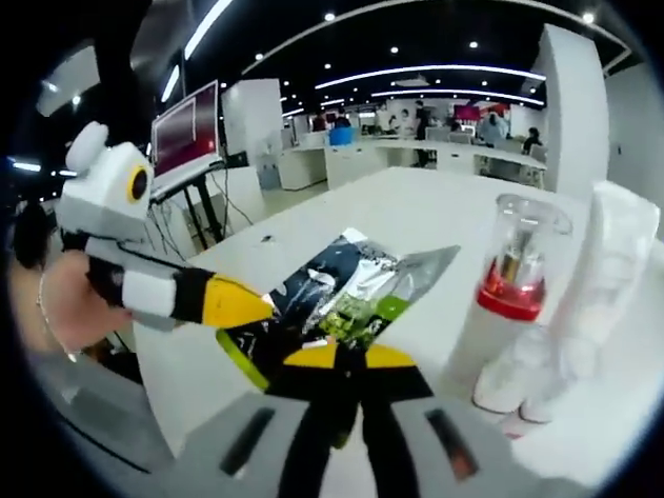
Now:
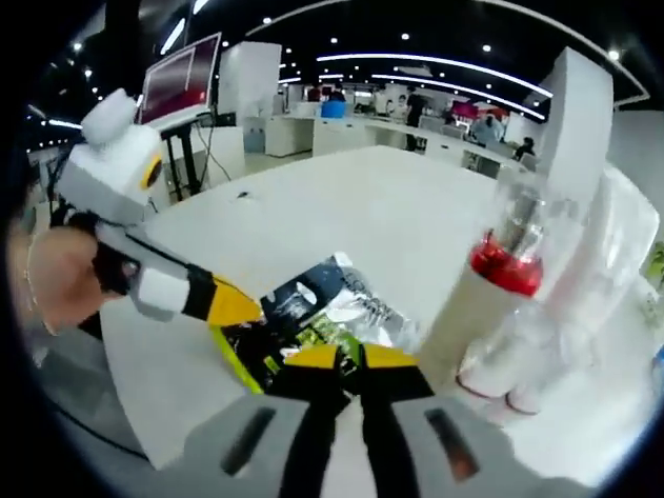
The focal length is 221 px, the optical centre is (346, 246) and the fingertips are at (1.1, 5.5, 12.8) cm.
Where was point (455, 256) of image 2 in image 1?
[472, 266]
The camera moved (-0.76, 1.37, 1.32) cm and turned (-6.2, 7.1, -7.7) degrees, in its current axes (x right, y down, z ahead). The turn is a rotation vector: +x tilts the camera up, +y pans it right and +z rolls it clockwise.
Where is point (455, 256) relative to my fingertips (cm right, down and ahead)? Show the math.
Same point in image 1: (472, 266)
Lens distortion: too large to triangulate
Estimated depth ≈ 29.6 cm
Right of the camera ≈ 15.8 cm
Down from the camera ≈ 1.4 cm
Offset = (right, down, depth) − fingertips = (15.8, 1.4, 29.6) − (1.1, 5.5, 12.8) = (14.7, -4.1, 16.8) cm
Between the fingers? no
